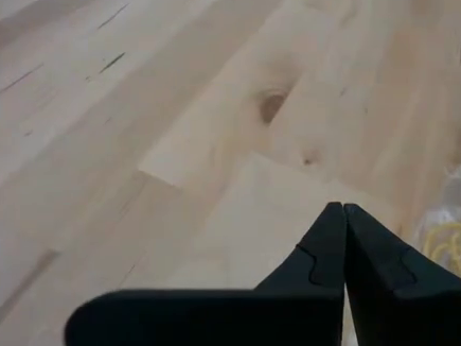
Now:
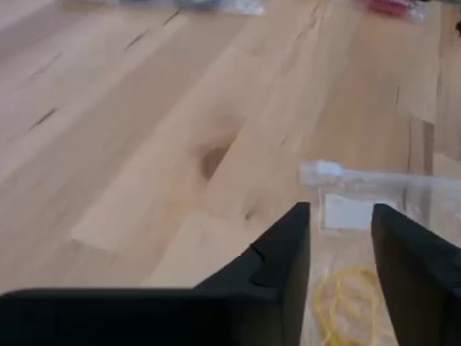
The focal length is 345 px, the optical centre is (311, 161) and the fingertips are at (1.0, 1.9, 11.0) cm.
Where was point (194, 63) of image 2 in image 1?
[252, 14]
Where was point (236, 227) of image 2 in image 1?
[296, 172]
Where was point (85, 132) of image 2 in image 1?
[150, 75]
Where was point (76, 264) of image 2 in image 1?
[143, 196]
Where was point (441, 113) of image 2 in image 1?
out of view
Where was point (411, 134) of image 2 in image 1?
out of view
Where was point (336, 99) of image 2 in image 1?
[396, 52]
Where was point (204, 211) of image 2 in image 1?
[263, 155]
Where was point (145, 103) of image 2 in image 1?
[206, 51]
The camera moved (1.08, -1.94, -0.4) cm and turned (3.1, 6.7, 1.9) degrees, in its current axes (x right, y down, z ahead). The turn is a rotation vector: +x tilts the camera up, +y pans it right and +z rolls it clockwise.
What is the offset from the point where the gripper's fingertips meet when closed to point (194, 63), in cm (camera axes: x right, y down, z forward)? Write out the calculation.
Match in image 1: (252, 14)
Lens distortion: small
With the camera's turn undone = (252, 14) rotated by (-3.1, -6.7, -1.9) degrees = (207, 35)
Shift in y = 35 - 63 = -28 px
Pixels from centre = 35 - 161 = -126 px
Depth = (focal length × move down - pixels from centre × move ahead) / shift = (345 × (-1.94) - (-126) × (-0.4)) / (-28) = (-669.3 - 50.4) / (-28) = -719.7 / (-28) = 25.7 cm
Right of the camera = (x - centre x) × depth / focal length = (194 - 311) × 25.7 / 345 = -8.7 cm
Down from the camera = (y - centre y) × depth / focal length = (63 - 161) × 25.7 / 345 = -7.3 cm
Offset = (right, down, depth) - fingertips = (-8.7, -7.3, 25.7) - (1.0, 1.9, 11.0) = (-9.7, -9.2, 14.7) cm
Is that point where the fingertips would close? no
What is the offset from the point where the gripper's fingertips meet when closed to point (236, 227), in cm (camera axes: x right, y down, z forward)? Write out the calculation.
Match in image 1: (296, 172)
Lens distortion: small
With the camera's turn undone = (296, 172) rotated by (-3.1, -6.7, -1.9) degrees = (256, 192)
Shift in y = 192 - 227 = -35 px
Pixels from centre = 192 - 161 = 31 px
Depth = (focal length × move down - pixels from centre × move ahead) / shift = (345 × (-1.94) - 31 × (-0.4)) / (-35) = (-669.3 - (-12.4)) / (-35) = -656.9 / (-35) = 18.8 cm
Right of the camera = (x - centre x) × depth / focal length = (236 - 311) × 18.8 / 345 = -4.1 cm
Down from the camera = (y - centre y) × depth / focal length = (227 - 161) × 18.8 / 345 = 3.6 cm
Offset = (right, down, depth) - fingertips = (-4.1, 3.6, 18.8) - (1.0, 1.9, 11.0) = (-5.1, 1.7, 7.8) cm
Is that point where the fingertips would close? no
